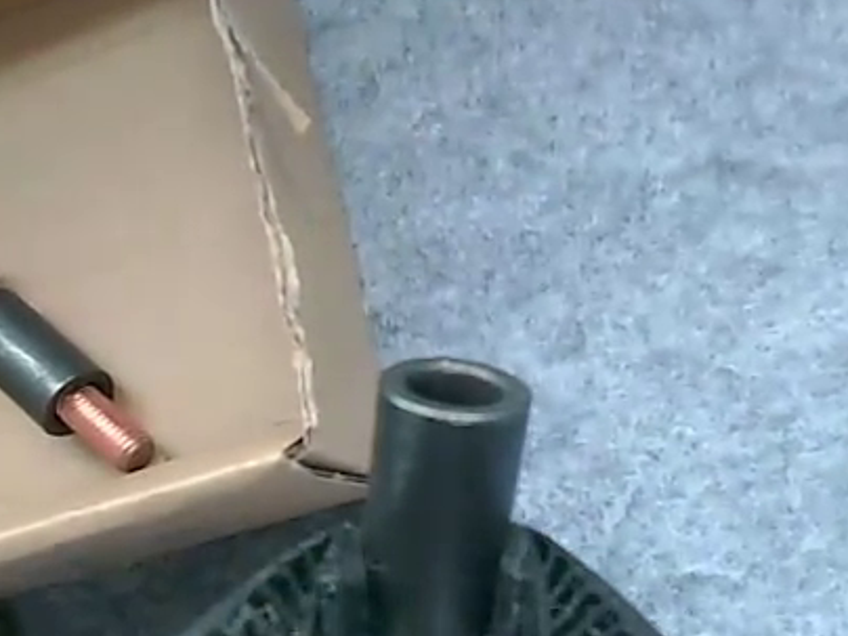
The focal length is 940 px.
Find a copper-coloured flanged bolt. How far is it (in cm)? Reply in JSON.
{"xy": [22, 353], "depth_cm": 20.5}
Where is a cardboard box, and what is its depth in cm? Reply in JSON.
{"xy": [49, 76], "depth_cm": 23.9}
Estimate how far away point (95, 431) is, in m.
0.20
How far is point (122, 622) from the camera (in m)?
0.21
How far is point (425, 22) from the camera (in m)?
0.22
